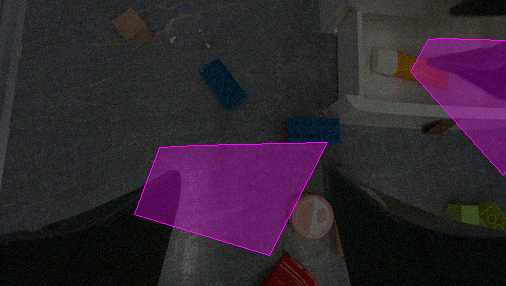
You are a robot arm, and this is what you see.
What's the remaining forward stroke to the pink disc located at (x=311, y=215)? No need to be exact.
Around 2 inches.
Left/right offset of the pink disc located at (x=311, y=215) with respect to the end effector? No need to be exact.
Right: 3 inches.
